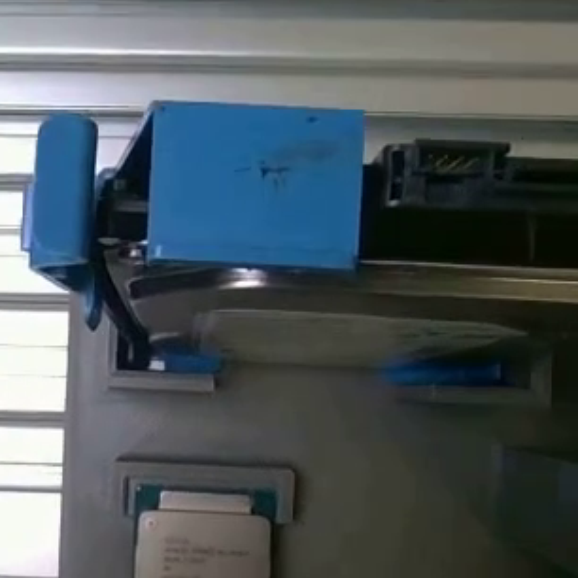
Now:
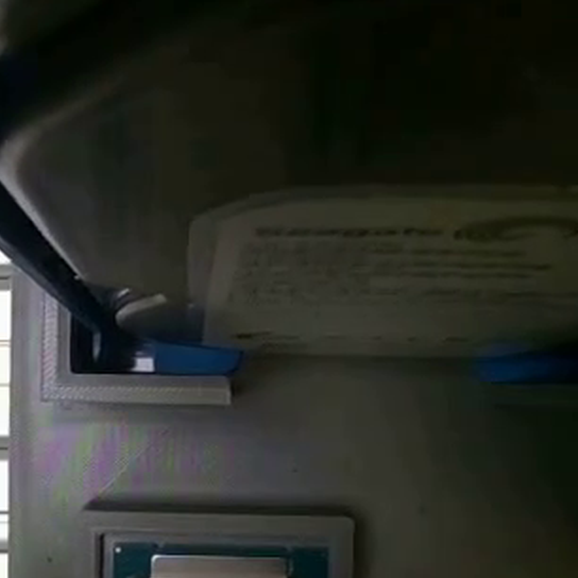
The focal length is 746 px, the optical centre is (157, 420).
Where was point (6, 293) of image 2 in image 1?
[66, 313]
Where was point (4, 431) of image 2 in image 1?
[62, 408]
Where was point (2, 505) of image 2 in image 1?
[58, 459]
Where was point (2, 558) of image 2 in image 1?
[57, 496]
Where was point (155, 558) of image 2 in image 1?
[163, 493]
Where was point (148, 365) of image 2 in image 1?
[161, 365]
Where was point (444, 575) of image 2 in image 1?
[356, 511]
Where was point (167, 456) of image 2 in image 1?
[171, 427]
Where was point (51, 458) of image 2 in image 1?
[93, 426]
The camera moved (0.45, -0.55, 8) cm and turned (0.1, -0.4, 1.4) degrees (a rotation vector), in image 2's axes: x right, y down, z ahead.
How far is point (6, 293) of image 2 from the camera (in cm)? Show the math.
In image 1: (66, 313)
Lens distortion: small
With the camera's turn undone = (66, 313) rotated by (-0.1, 0.4, -1.4) degrees = (69, 317)
Disparity in x = 69 − 6 = 63 px
Pixels from centre = 69 − 157 = -88 px
Depth = (focal length × move right − pixels from centre × move ahead) / disparity = (746 × 0.45 − (-88) × 8) / 63 = (335.7 − (-704)) / 63 = 1039.7 / 63 = 16.5 cm
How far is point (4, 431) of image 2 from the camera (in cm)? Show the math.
In image 1: (62, 408)
Lens distortion: small
With the camera's turn undone = (62, 408) rotated by (-0.1, 0.4, -1.4) degrees = (67, 412)
Disparity in x = 67 − 4 = 63 px
Pixels from centre = 67 − 157 = -90 px
Depth = (focal length × move right − pixels from centre × move ahead) / disparity = (746 × 0.45 − (-90) × 8) / 63 = (335.7 − (-720)) / 63 = 1055.7 / 63 = 16.8 cm
